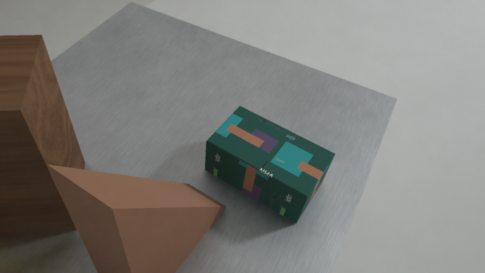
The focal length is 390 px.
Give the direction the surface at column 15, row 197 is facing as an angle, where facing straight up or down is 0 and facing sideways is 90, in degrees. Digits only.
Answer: 90
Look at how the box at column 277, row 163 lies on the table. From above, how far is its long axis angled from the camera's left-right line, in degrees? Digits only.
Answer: 32
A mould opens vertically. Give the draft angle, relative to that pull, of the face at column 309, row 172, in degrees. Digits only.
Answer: 90
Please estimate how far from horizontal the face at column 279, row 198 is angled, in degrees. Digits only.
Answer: 90
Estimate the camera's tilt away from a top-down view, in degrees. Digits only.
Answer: 42
